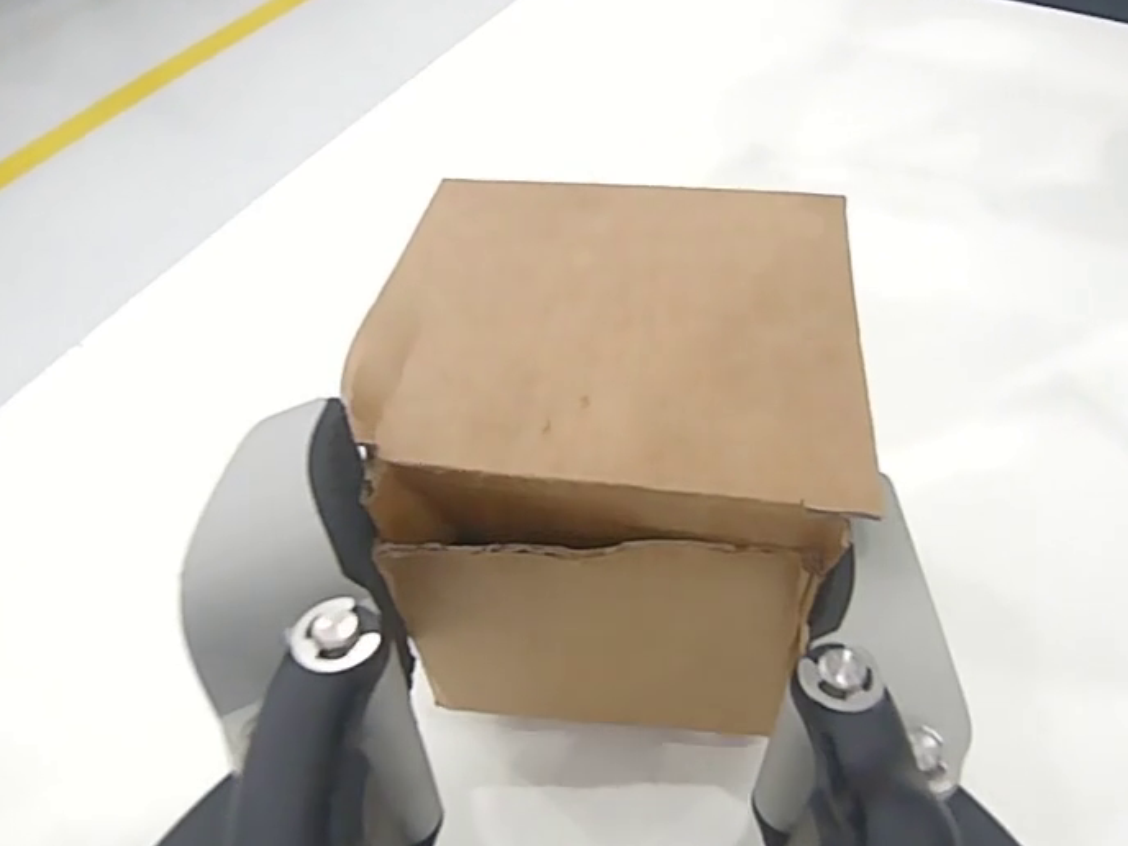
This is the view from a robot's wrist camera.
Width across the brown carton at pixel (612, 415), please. 7.2 cm
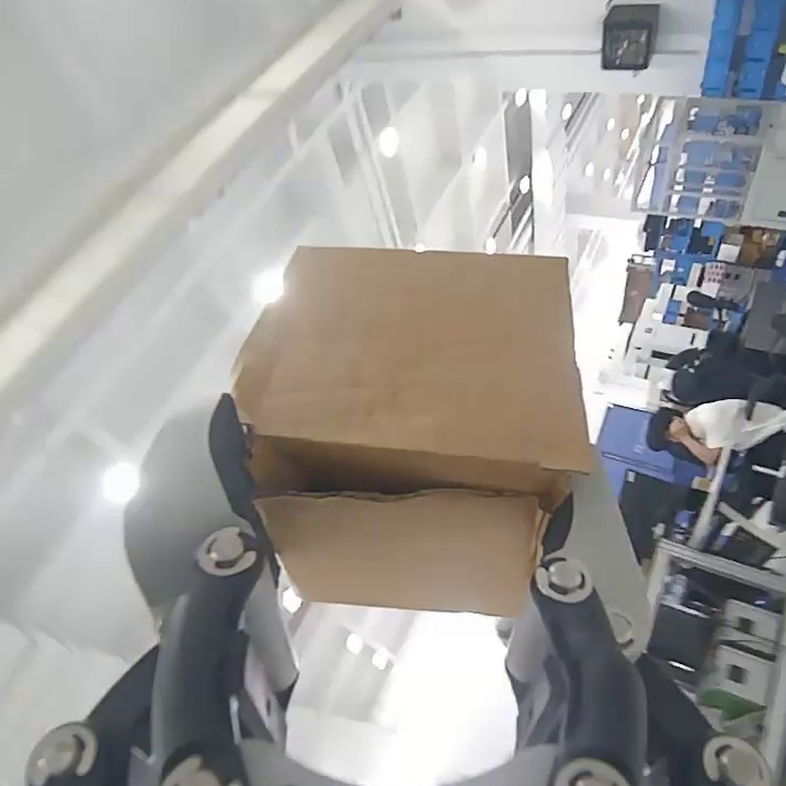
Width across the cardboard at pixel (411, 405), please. 7.0 cm
